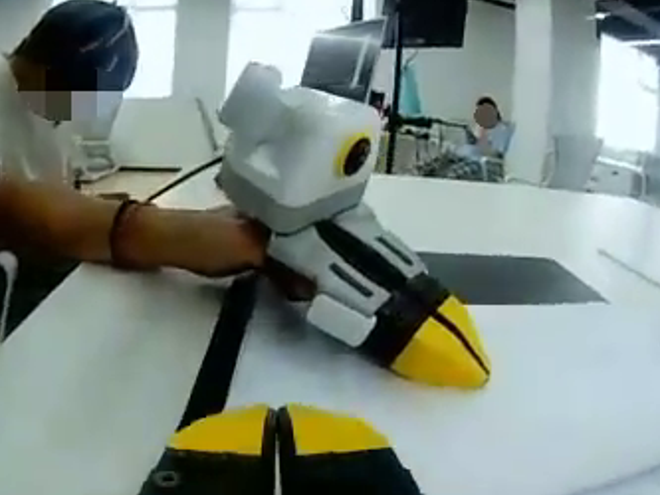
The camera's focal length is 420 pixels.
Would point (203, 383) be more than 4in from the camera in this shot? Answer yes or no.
Yes
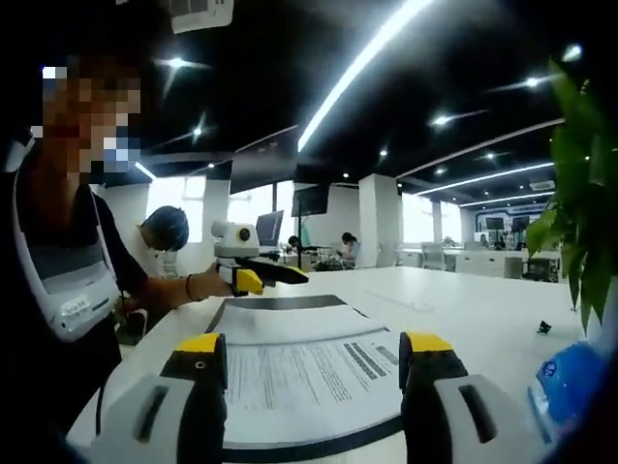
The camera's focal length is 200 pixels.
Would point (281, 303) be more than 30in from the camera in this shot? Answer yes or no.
No
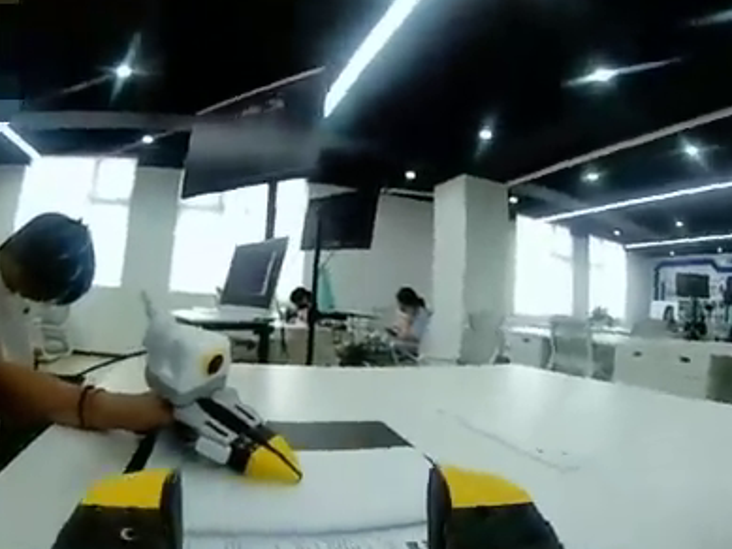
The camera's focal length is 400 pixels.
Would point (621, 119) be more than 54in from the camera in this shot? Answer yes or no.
Yes
